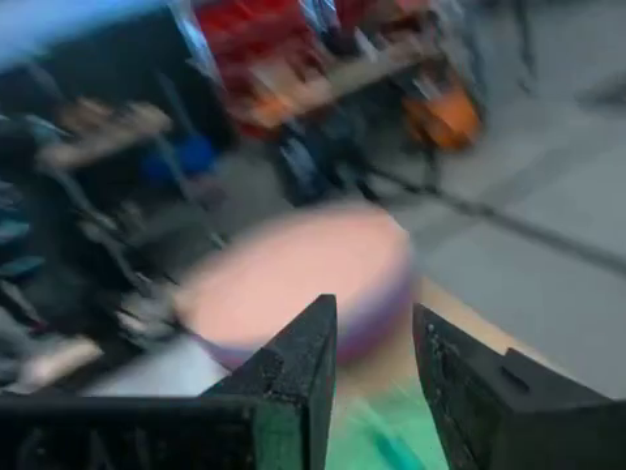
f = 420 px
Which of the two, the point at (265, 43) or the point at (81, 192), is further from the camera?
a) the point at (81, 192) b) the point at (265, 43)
b)
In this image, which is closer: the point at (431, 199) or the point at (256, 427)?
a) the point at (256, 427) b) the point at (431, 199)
a)
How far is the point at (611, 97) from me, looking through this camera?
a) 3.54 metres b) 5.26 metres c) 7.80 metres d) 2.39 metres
d)
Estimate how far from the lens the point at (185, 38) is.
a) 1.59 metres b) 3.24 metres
b)
